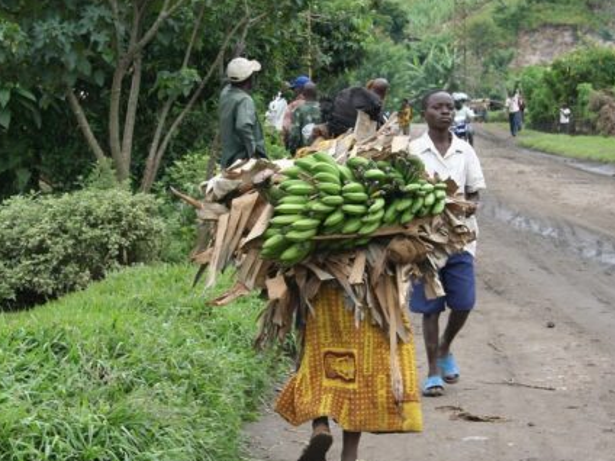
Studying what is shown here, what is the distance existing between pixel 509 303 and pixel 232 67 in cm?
372

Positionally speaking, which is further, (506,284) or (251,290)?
(506,284)

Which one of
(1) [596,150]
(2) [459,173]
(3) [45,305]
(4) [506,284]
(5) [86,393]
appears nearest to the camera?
(5) [86,393]

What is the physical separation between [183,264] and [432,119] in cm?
365

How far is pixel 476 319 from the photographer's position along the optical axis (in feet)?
36.0

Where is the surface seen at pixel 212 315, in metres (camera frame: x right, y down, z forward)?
(-0.67, 0.60, 8.85)

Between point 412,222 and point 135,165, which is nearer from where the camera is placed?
point 412,222

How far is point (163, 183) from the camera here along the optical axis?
14.0 m

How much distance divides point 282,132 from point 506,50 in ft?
214

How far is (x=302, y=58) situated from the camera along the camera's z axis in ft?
71.1

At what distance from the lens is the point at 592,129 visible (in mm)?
43577

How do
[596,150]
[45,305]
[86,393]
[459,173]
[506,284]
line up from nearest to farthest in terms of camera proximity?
[86,393] → [459,173] → [45,305] → [506,284] → [596,150]

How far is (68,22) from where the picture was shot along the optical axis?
40.3ft

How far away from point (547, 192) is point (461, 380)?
47.0 ft

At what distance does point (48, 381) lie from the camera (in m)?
6.25

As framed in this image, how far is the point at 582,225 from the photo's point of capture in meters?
17.3

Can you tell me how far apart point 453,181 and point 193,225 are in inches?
244

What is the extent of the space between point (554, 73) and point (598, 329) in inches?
1556

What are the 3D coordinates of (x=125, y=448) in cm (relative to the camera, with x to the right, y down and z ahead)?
(-83, 100, 571)

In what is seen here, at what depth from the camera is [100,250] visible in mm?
10976

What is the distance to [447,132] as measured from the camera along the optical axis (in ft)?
26.9

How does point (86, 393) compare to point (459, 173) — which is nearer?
point (86, 393)

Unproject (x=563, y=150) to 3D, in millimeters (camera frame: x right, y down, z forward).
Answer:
(7427, -2337, 36128)
